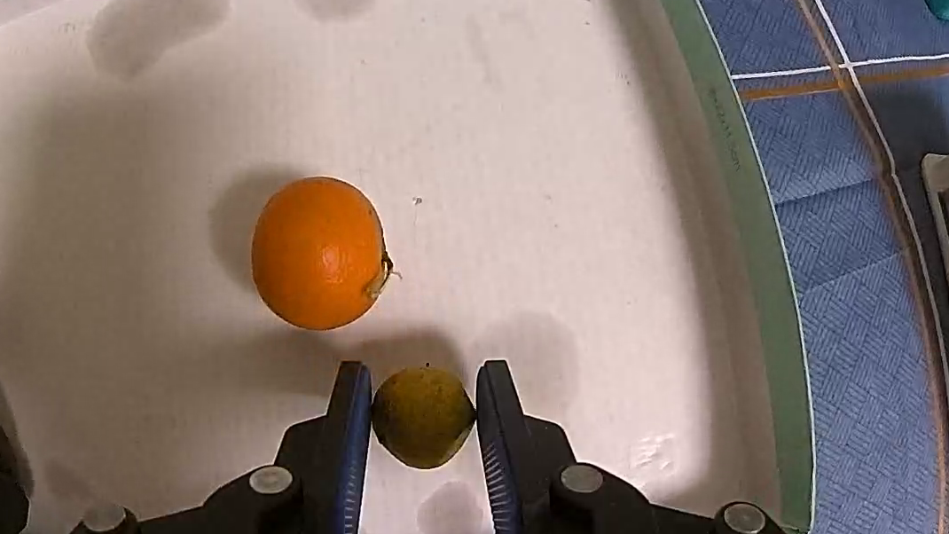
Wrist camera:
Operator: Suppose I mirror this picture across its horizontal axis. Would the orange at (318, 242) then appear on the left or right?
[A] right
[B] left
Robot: B
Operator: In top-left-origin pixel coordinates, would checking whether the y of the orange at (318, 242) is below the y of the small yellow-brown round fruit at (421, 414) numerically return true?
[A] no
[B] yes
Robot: B
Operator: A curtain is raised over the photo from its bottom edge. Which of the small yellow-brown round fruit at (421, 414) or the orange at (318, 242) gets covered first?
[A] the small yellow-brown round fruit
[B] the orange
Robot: A
